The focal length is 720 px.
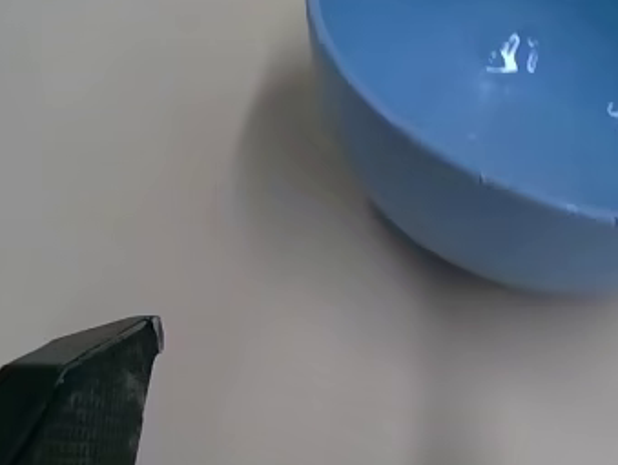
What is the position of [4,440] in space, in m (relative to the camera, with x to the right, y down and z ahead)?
(-0.027, 0.019, 0.066)

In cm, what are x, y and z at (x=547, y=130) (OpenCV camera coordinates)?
(7.9, -3.4, 23.5)

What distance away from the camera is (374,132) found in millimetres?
154

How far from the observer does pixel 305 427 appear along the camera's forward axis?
0.560 ft

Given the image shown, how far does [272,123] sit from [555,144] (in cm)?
9.3

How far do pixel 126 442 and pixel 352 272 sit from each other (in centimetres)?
11.8

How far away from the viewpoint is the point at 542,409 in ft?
0.578

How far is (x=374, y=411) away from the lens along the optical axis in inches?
6.89

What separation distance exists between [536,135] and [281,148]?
3.29 inches

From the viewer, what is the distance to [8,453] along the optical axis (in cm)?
6.5

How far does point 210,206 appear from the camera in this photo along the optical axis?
0.703 feet

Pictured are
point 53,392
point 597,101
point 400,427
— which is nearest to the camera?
point 53,392

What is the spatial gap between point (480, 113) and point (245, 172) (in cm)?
7.9

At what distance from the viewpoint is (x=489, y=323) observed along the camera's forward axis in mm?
194

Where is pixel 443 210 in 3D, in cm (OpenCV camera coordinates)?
(2.9, -0.5, 15.3)

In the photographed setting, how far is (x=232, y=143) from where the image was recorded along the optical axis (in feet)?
0.762

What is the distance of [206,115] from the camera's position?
0.240 m

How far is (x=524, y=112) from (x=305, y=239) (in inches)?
3.52

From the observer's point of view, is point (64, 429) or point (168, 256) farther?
point (168, 256)

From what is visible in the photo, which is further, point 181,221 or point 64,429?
point 181,221

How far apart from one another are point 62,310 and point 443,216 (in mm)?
97

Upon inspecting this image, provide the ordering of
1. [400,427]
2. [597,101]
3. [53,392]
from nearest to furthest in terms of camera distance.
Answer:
[53,392] → [400,427] → [597,101]
